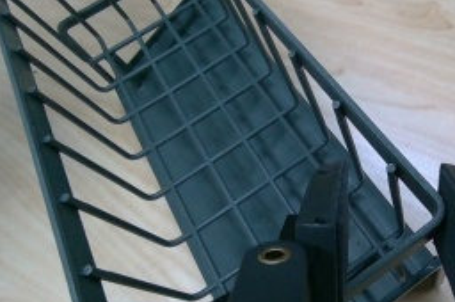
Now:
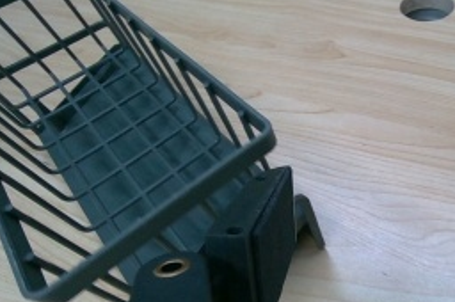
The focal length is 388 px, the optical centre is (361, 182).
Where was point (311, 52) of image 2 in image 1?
[408, 17]
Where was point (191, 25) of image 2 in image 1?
out of view
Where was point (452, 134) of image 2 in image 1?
out of view
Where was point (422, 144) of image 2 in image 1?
out of view
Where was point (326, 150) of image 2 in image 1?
[422, 164]
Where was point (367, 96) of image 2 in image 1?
out of view
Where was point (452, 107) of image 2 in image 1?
out of view
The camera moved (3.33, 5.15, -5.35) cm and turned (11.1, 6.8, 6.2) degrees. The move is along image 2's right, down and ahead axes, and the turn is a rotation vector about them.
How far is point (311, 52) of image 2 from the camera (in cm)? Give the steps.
Same point in image 1: (408, 17)
Lens distortion: small
Corrected for the turn = (408, 17) rotated by (-11.1, -6.8, -6.2) degrees = (347, 99)
Shift in y = 99 - 52 = 47 px
Pixels from centre = 99 - 182 = -83 px
Depth = (focal length · move down - pixels from centre · move ahead) / shift = (388 · 5.15 - (-83) · (-5.35)) / 47 = (1998.2 - 444.05) / 47 = 1554.15 / 47 = 33.1 cm
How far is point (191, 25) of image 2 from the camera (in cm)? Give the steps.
Same point in image 1: out of view, so can't triangulate
Depth ≈ 37.8 cm
